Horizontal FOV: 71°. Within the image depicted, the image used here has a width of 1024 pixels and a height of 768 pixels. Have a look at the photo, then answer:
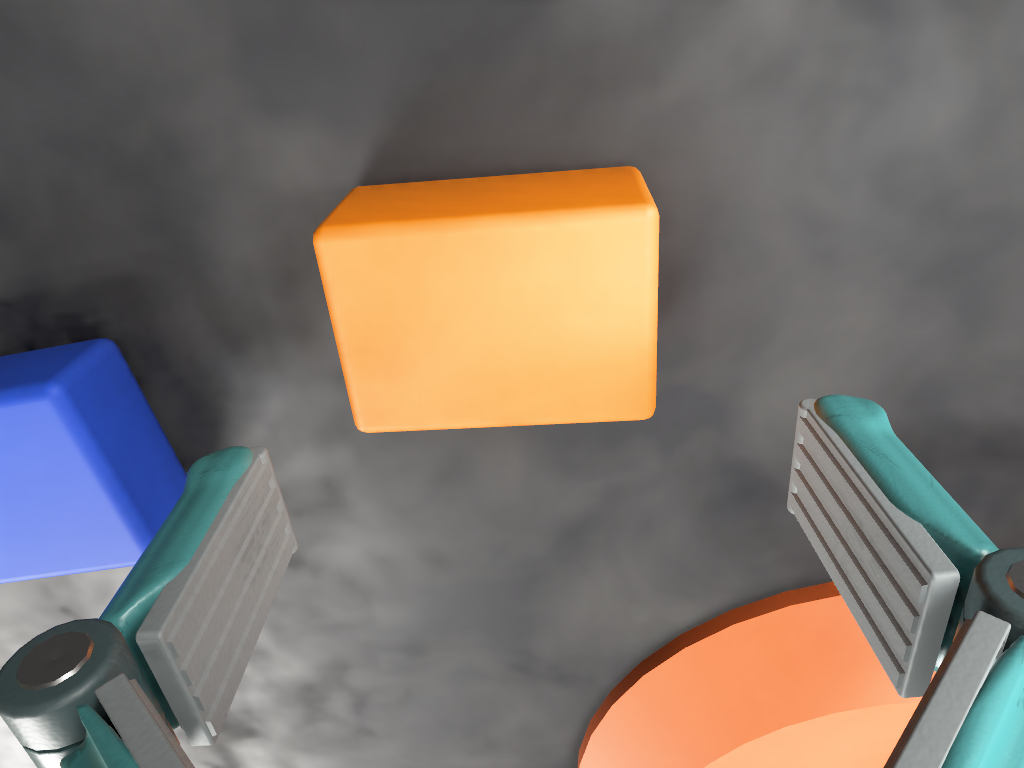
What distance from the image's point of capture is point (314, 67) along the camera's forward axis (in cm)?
16.0

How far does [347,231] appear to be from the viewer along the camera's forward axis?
142 millimetres

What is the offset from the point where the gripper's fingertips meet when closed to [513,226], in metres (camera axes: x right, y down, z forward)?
(-0.004, -0.048, 0.004)

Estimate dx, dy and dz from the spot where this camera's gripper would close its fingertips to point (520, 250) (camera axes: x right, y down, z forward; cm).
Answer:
(-0.2, -4.4, 0.6)

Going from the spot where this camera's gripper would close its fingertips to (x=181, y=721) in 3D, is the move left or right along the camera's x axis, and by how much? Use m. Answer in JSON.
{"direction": "left", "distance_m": 0.051}

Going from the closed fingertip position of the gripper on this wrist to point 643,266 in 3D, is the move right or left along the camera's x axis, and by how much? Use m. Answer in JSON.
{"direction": "right", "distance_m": 0.022}

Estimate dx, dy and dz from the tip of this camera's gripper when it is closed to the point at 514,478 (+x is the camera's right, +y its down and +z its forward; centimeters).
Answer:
(-0.3, 1.2, 8.0)

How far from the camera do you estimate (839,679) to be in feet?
0.726

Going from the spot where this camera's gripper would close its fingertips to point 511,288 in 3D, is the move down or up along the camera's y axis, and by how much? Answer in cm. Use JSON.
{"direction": "up", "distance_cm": 3.7}

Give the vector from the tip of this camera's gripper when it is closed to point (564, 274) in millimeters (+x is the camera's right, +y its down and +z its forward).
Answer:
(6, -39, 8)

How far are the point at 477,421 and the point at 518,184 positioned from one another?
54mm

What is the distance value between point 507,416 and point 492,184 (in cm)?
5.3

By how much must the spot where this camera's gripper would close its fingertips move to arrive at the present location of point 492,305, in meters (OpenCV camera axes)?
(-0.008, -0.033, 0.013)

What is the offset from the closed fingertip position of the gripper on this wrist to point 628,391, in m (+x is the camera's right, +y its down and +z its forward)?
(0.022, -0.015, 0.021)

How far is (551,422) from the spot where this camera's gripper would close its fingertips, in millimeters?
28

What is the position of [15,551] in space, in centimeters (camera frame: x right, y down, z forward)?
(-13.8, 4.7, 19.8)

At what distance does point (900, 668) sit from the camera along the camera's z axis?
0.099 metres

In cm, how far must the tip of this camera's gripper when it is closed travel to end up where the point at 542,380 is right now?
2.8

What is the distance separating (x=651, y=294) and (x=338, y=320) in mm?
66

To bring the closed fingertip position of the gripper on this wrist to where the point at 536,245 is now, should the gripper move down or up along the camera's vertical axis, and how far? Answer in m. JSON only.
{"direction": "up", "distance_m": 0.044}
